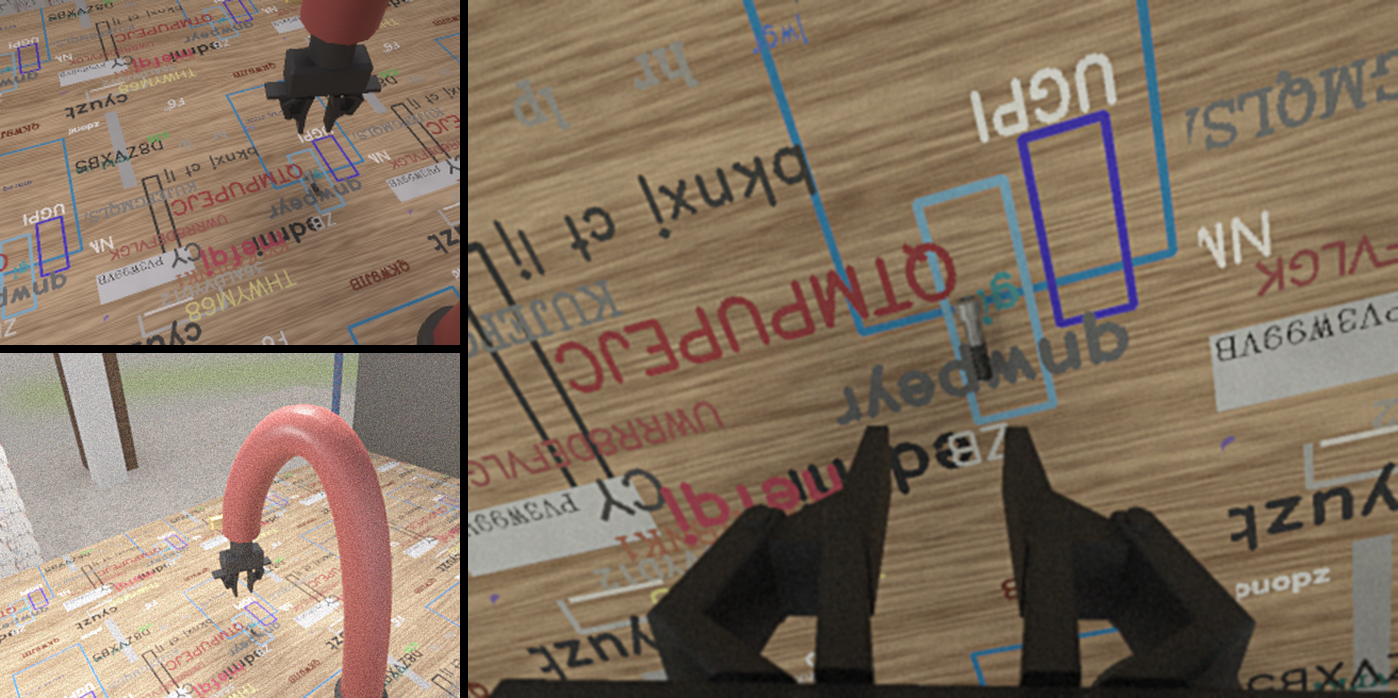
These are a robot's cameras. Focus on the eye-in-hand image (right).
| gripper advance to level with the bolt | 10.0 cm |
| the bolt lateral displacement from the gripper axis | right by 1.2 cm |
